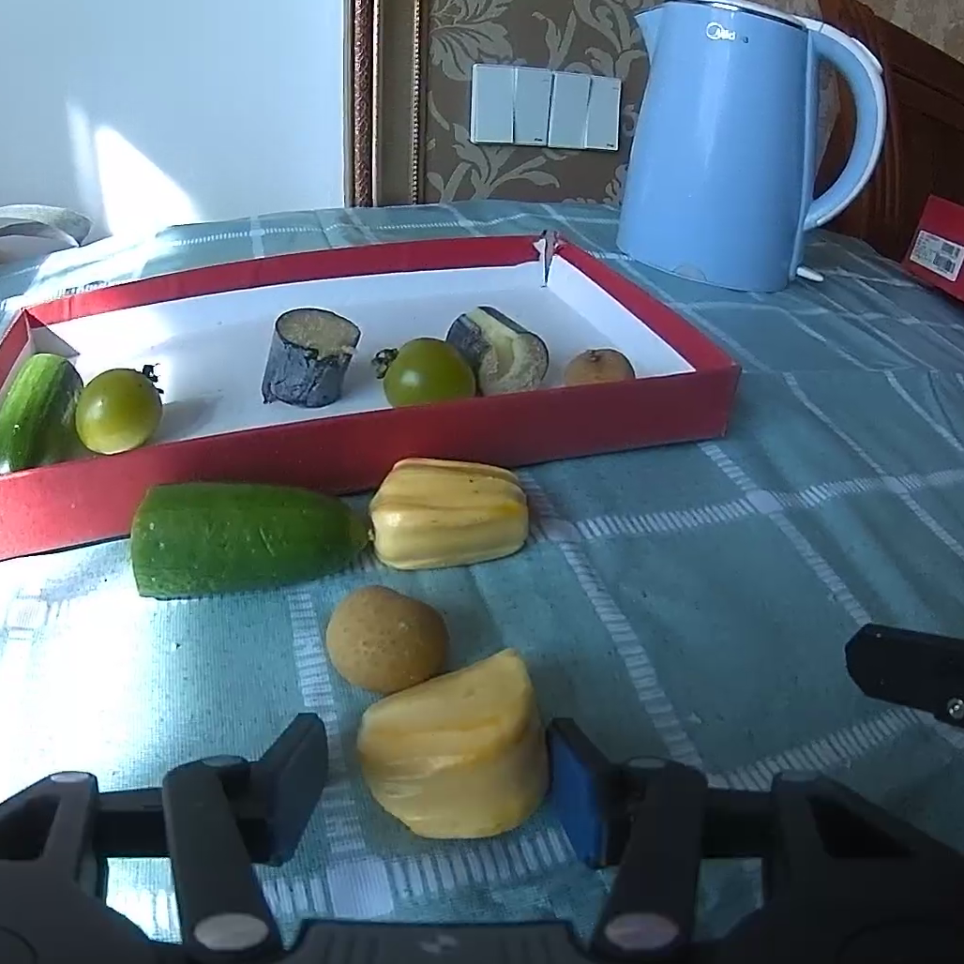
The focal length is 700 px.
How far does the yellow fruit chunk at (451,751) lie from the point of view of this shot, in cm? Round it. 14
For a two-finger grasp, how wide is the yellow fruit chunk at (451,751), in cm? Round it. 4
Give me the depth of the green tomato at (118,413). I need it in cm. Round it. 24
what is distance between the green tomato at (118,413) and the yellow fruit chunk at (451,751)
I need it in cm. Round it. 18
